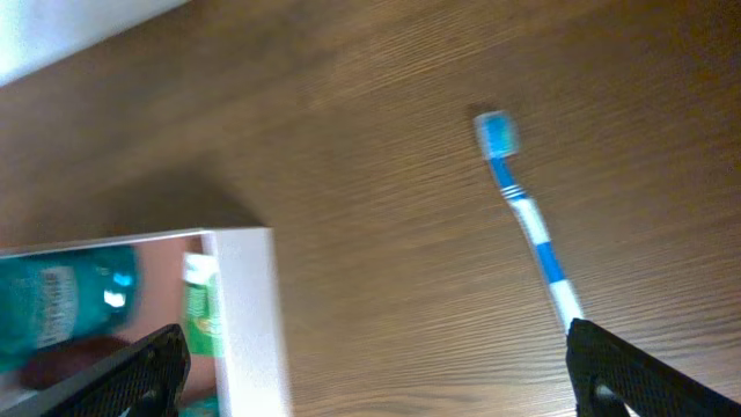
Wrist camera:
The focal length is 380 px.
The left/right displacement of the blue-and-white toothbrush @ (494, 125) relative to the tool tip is 10.0 centimeters right.
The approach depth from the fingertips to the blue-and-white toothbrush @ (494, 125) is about 22.8 centimeters.
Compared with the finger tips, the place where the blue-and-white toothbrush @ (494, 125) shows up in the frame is higher.
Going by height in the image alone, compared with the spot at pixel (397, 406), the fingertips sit higher.
